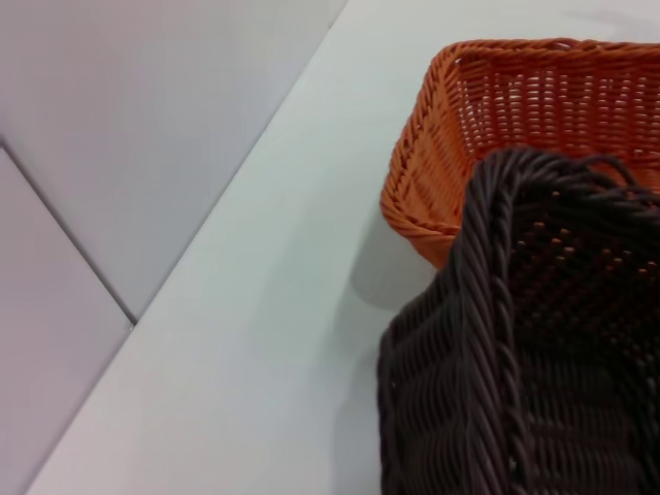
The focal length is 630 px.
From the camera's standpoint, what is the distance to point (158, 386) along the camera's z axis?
0.462m

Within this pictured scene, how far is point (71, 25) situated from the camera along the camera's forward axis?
372mm

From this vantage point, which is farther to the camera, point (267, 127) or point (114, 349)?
point (267, 127)

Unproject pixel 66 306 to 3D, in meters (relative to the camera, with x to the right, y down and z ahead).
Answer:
(-0.170, 0.038, 0.421)

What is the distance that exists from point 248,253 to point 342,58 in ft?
0.912

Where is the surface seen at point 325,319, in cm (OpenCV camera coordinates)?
(0.2, 5.2, 47.1)

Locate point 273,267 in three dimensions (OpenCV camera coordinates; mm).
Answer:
(-40, 14, 514)

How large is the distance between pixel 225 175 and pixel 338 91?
0.162 meters

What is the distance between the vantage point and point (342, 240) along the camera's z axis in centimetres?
51.8

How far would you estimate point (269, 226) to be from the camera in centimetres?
54.5

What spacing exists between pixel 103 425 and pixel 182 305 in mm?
106

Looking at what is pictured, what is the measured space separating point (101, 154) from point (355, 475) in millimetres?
264

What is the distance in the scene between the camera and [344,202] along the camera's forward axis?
1.795 ft

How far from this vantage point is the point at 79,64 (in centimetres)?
38.5

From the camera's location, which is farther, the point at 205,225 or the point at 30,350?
the point at 205,225

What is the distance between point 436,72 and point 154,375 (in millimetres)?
329

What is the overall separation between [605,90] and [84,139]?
0.393 m

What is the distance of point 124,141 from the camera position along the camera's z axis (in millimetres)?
436

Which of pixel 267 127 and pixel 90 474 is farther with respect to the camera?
pixel 267 127

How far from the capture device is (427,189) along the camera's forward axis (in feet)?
1.563

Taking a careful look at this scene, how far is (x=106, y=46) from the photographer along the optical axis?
40.2 centimetres
